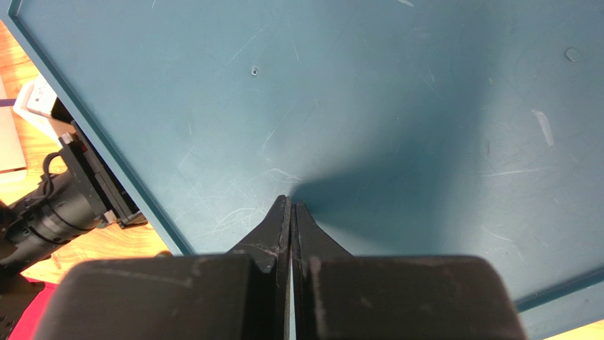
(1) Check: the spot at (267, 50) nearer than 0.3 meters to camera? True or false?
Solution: true
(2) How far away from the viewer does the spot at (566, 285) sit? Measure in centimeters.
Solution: Around 12.1 centimeters.
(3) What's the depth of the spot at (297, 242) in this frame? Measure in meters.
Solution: Estimated at 0.092 meters.
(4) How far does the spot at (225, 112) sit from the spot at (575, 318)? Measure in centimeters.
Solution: 18.0 centimeters or so.
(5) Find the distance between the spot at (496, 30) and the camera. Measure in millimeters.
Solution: It's 112 millimeters away.
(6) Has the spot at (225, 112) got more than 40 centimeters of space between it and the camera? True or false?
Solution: false
